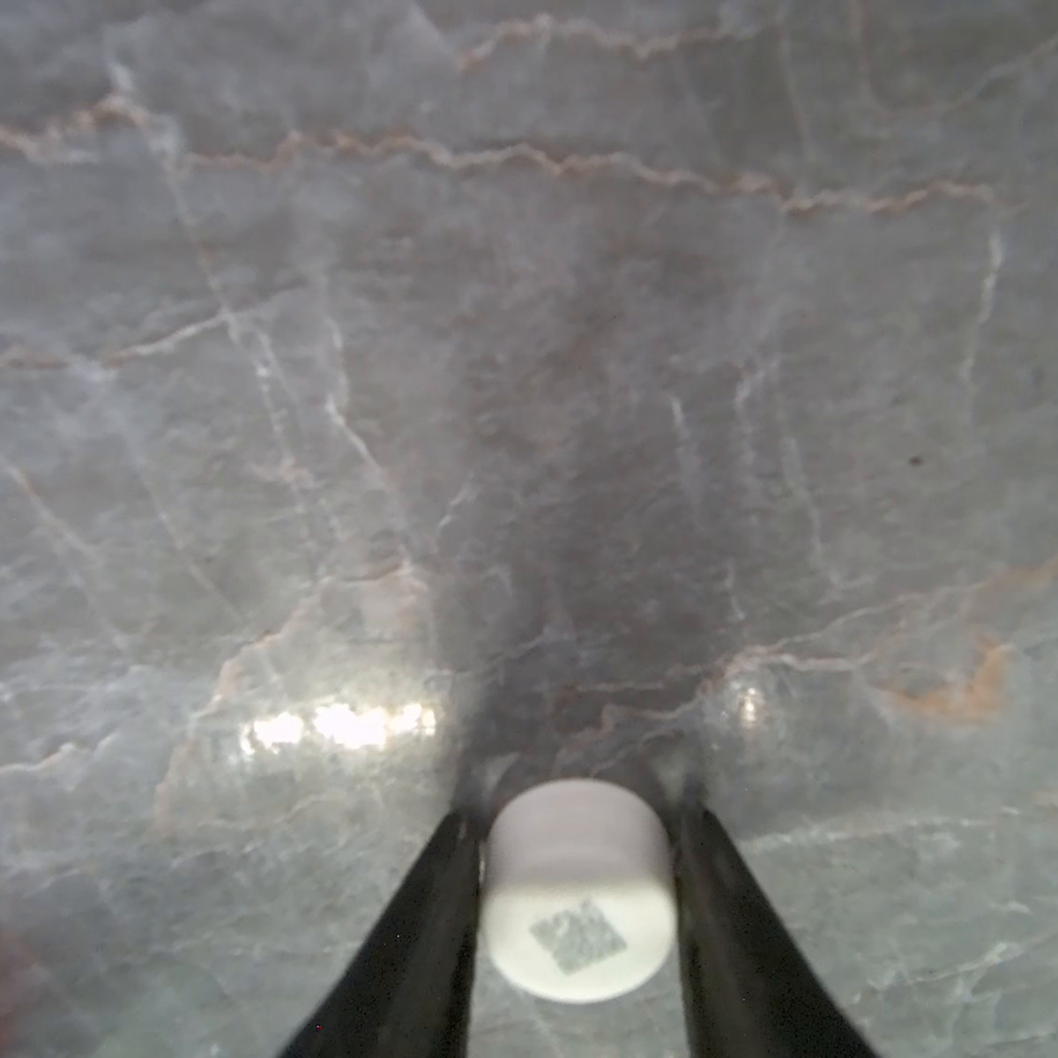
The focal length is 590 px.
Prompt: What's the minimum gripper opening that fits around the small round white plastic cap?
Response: about 2.7 centimeters

